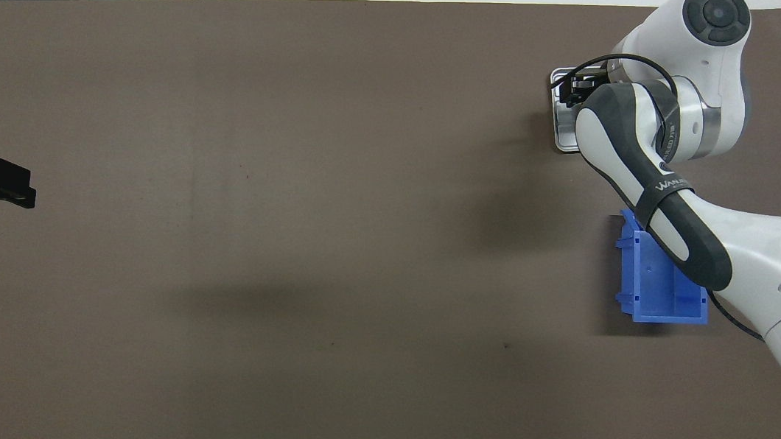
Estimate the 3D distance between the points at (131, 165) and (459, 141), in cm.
55.7
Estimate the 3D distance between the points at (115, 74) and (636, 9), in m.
0.92
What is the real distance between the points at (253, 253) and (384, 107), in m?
0.34
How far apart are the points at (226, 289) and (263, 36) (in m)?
0.44
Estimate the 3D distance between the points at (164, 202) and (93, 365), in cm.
28.9
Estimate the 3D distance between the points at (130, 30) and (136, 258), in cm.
39.9
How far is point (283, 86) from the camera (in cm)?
87.8
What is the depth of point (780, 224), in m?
0.43
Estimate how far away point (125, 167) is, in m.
0.85
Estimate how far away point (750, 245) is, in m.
0.43
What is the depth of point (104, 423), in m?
0.81
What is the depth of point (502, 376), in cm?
83.8
